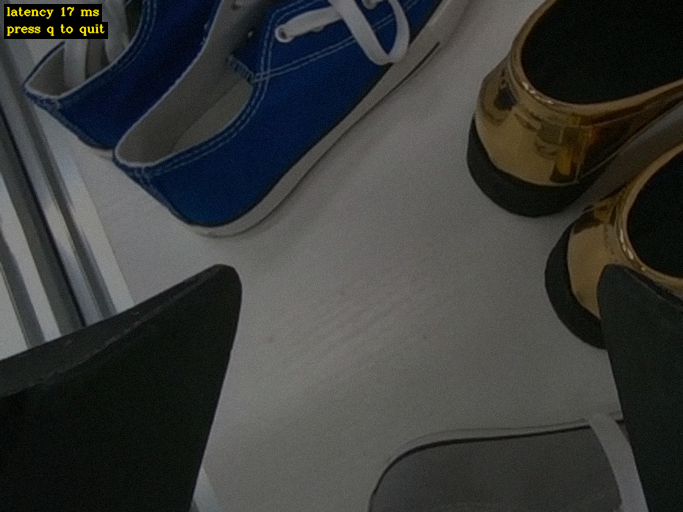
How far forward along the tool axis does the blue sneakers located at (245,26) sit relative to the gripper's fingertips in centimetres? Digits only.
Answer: 18.2
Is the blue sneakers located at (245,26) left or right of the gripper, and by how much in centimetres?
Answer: left by 8.8
